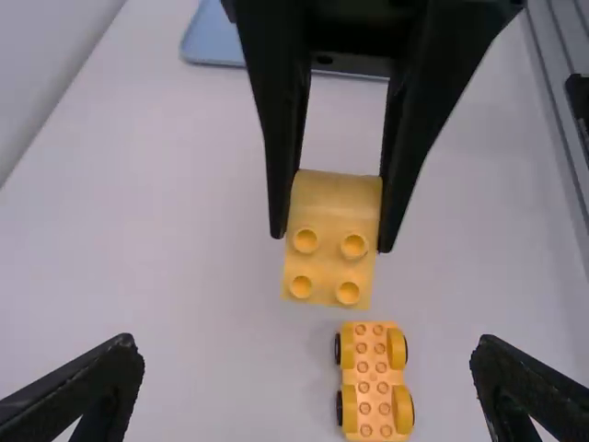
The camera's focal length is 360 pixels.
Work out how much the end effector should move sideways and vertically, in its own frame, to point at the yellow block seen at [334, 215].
Right 0.010 meters, then up 0.021 meters.
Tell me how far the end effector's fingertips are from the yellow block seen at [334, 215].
0.048 meters.
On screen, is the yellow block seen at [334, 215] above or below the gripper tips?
Above.
